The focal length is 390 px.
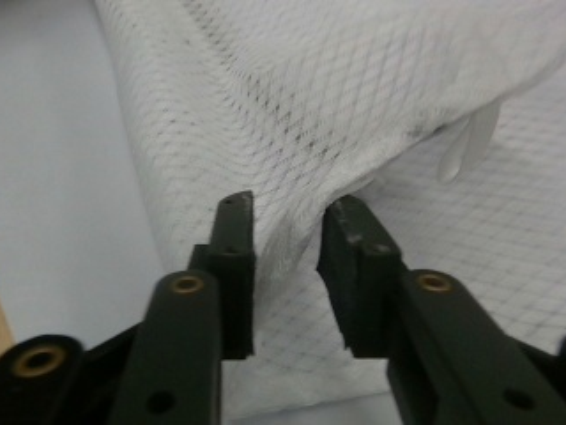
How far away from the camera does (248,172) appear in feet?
0.537

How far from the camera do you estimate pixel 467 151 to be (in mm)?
149

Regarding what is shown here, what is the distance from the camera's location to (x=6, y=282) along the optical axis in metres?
0.177

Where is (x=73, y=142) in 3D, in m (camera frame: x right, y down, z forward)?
(-0.115, -0.038, 0.205)

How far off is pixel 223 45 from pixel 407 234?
0.137 metres

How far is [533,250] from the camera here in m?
0.148

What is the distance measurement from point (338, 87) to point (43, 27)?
0.226m

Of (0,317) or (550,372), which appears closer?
(550,372)

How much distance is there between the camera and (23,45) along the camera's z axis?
25.1cm

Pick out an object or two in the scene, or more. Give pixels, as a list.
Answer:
- mesh laundry bag [290, 98]

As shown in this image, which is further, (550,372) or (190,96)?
(190,96)

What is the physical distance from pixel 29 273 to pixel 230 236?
146mm

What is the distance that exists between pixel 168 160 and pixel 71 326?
3.30 inches

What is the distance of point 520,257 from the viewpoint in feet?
0.462

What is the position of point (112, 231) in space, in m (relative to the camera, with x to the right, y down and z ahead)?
(-0.080, 0.009, 0.177)

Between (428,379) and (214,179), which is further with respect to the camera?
(214,179)

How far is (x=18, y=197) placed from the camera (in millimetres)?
197

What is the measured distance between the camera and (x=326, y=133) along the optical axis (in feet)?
0.482
